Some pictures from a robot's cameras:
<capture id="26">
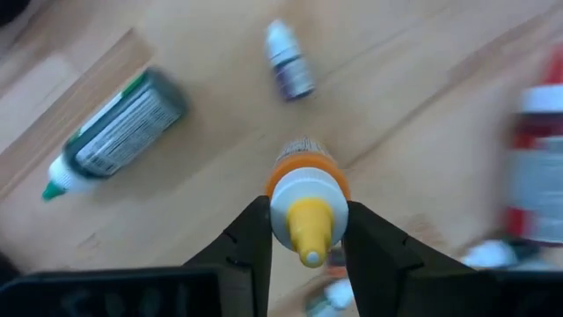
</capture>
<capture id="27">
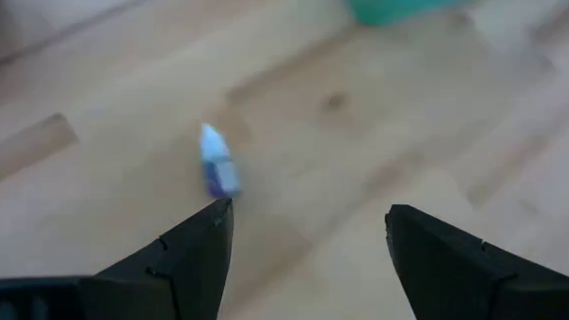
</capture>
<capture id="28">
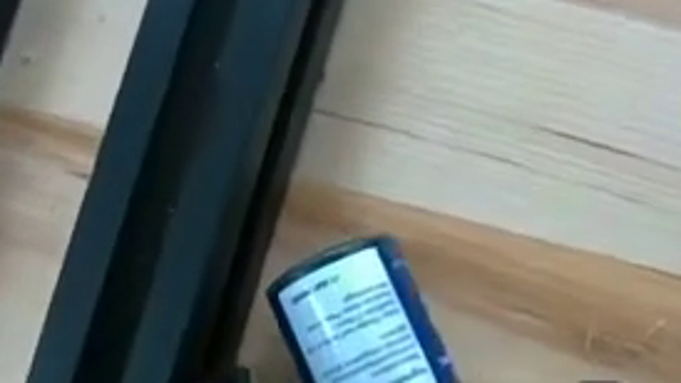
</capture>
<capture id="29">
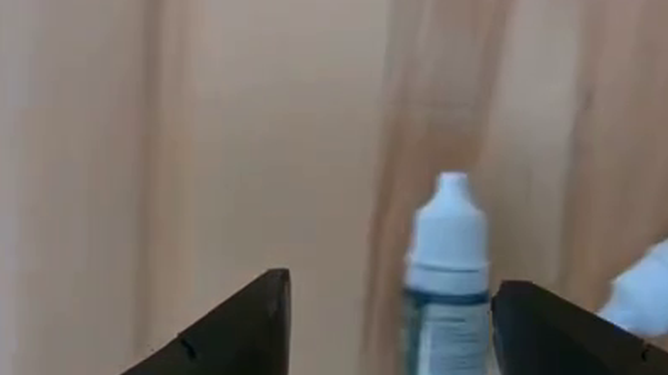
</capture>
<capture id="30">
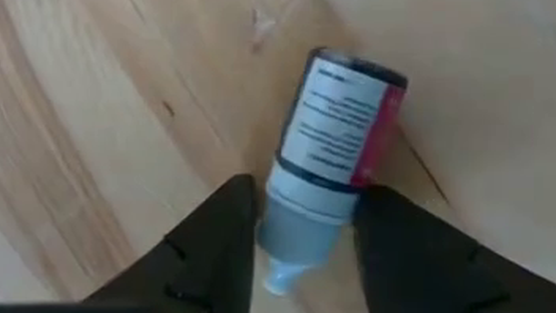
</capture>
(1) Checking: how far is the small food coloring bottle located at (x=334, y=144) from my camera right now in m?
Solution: about 0.090 m
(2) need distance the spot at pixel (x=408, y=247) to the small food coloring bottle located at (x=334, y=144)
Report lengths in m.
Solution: about 0.021 m
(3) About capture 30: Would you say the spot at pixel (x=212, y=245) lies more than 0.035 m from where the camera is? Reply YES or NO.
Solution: YES
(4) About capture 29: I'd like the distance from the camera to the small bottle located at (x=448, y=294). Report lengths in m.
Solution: about 0.113 m
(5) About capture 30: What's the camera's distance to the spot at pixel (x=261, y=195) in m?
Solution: about 0.111 m
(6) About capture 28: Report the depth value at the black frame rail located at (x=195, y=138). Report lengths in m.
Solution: about 0.111 m
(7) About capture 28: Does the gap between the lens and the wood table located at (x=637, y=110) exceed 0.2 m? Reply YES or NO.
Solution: NO
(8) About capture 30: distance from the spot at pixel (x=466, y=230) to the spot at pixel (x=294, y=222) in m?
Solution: about 0.042 m
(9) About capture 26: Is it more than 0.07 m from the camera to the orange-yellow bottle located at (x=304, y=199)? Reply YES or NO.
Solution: YES
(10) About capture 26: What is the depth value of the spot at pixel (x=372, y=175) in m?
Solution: about 0.198 m
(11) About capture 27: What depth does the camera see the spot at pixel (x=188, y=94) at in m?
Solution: about 0.225 m
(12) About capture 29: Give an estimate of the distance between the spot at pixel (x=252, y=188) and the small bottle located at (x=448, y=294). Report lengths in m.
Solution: about 0.052 m
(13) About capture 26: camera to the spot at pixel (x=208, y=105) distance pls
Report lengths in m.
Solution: about 0.194 m
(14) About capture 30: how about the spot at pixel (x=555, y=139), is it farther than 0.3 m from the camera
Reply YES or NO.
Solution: NO
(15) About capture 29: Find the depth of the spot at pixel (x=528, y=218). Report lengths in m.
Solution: about 0.127 m
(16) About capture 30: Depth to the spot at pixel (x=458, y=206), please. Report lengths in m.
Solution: about 0.113 m
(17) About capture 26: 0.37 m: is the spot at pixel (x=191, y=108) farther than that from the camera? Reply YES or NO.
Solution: NO
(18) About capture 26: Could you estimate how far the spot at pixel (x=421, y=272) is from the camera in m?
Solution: about 0.058 m
